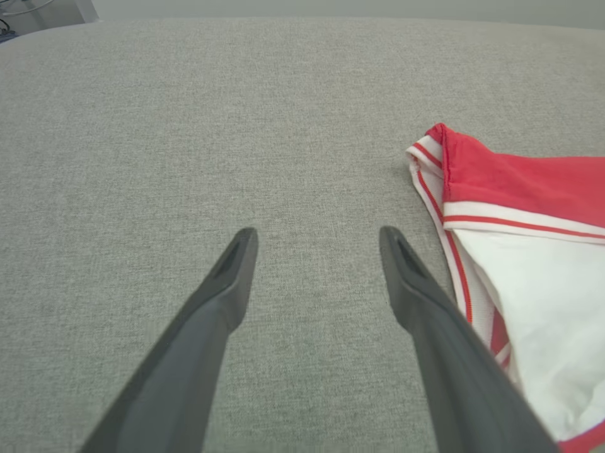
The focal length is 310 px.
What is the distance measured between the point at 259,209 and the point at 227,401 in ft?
0.36

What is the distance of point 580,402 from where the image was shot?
15.0cm

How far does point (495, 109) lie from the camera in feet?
0.84

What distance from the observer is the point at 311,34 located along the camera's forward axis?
12.40 inches

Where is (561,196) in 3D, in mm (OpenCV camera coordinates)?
(175, -20, 201)

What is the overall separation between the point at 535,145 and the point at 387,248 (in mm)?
225

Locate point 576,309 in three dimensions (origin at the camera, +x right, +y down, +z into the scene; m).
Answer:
(0.150, 0.046, 0.163)

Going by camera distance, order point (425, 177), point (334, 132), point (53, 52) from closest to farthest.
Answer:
point (425, 177), point (334, 132), point (53, 52)

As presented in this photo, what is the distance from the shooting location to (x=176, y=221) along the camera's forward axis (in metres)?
0.20

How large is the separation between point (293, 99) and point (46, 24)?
4.227 feet

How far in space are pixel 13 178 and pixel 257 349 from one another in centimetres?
21.1

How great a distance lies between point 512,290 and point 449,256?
0.04 meters

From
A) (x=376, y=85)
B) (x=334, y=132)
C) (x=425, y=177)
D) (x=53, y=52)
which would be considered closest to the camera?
(x=425, y=177)

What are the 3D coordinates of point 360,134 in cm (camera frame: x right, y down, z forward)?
(4.4, -7.1, 23.4)

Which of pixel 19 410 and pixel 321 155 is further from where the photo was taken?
pixel 321 155

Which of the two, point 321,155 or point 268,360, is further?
point 321,155

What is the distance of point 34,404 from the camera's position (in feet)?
0.49

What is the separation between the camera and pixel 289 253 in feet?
0.61

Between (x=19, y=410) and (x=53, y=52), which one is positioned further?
(x=53, y=52)

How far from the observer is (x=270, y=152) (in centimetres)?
22.3

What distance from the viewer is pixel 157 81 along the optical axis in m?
0.26

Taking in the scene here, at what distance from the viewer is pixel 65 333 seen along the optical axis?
0.16m

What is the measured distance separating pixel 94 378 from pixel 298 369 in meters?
0.10
